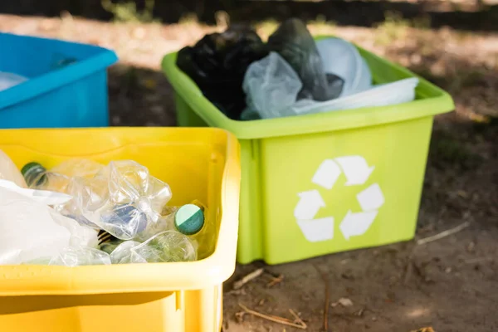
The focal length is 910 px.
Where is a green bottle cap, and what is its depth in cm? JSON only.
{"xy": [189, 219], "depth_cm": 111.6}
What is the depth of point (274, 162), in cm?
135.1
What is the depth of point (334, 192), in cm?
140.2
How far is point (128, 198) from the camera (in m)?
1.199
